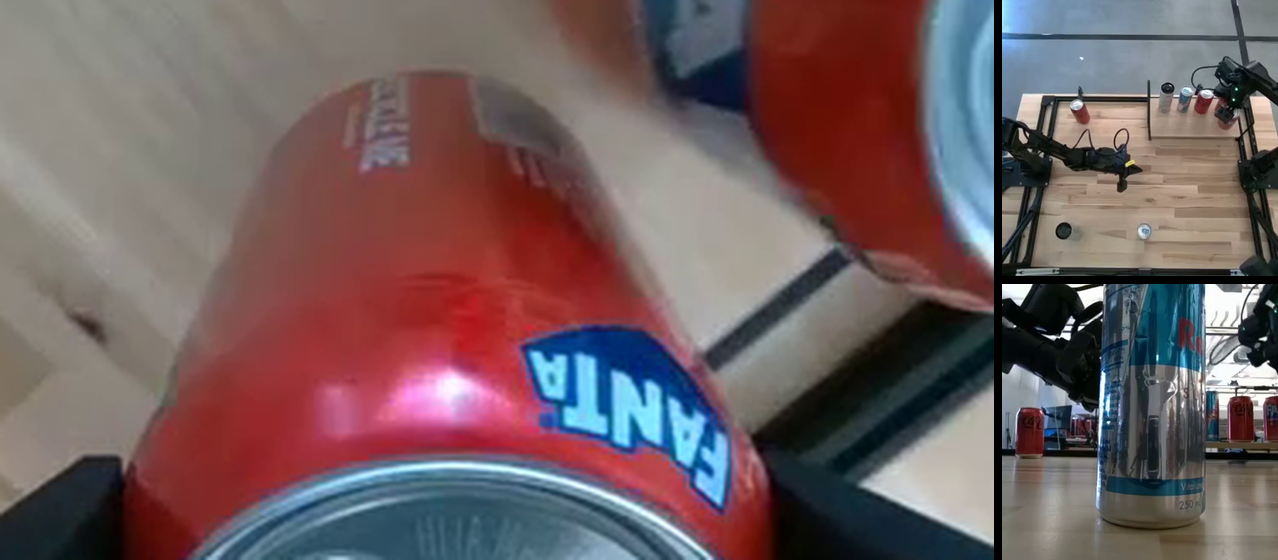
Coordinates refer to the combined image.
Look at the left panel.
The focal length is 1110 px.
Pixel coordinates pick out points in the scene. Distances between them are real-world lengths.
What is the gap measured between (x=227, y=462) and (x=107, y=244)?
0.194m

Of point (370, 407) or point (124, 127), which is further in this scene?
point (124, 127)

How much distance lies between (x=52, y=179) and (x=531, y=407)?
0.203 meters

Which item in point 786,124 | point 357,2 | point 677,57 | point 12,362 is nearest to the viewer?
point 786,124

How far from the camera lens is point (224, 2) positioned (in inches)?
9.13

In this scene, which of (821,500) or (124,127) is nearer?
(821,500)

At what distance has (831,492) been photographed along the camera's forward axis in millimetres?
98

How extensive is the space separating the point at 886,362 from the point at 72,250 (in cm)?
20.5

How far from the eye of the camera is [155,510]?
0.085m

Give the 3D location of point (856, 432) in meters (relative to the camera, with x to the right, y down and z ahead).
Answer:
(0.090, 0.039, 0.294)

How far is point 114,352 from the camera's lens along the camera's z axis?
26.9 cm

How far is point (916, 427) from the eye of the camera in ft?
0.983

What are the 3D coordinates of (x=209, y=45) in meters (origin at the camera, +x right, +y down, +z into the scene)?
(-0.061, -0.050, 0.232)

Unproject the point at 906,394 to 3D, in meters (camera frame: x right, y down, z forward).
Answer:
(0.103, 0.029, 0.295)

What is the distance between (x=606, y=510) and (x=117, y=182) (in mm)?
203

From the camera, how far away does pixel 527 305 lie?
3.69 inches

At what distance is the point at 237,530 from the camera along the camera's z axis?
3.08 inches

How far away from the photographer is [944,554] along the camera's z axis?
0.085m

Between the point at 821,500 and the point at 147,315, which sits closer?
the point at 821,500

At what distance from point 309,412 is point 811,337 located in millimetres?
218

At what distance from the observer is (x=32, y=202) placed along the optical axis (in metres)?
0.253

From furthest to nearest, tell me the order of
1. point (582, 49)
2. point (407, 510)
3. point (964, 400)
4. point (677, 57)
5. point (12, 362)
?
point (964, 400) → point (12, 362) → point (582, 49) → point (677, 57) → point (407, 510)

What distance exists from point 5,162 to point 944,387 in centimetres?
24.0
